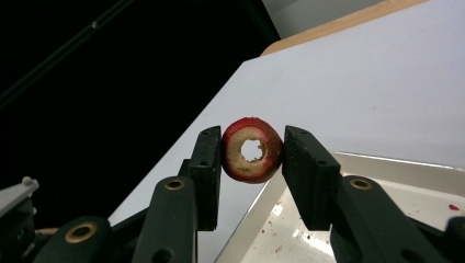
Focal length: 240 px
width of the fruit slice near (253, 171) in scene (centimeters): 2
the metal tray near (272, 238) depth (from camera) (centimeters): 19
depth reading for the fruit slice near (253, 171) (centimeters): 9
